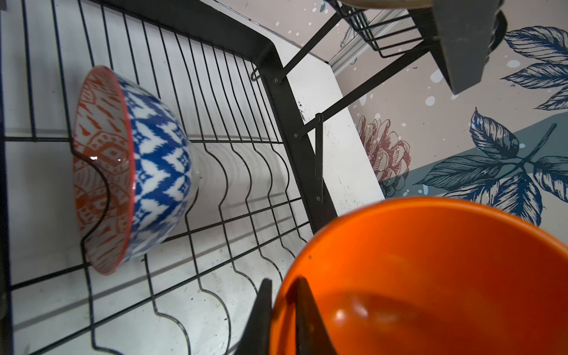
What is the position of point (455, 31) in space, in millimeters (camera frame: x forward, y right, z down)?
(83, 72, -55)

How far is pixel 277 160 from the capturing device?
0.32m

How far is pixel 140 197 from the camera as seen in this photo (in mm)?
94

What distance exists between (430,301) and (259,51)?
1.201 ft

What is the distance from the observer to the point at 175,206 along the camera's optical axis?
0.388 ft

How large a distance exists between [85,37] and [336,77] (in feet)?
2.36

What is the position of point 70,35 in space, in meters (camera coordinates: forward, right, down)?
(0.181, -0.193, -0.118)

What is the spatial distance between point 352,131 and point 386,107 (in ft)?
0.47

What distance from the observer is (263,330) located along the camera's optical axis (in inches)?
2.52

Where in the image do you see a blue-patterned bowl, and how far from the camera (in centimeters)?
(147, 166), 9.7 centimeters

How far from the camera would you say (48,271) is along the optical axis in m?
0.14

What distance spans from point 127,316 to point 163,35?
11.05 inches

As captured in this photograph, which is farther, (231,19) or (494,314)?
(231,19)

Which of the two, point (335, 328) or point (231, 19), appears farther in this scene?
point (231, 19)

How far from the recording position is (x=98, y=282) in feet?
0.50

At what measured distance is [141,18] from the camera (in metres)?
0.23

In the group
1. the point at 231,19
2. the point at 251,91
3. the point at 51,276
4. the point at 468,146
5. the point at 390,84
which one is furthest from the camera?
the point at 390,84

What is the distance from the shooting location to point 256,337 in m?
0.06
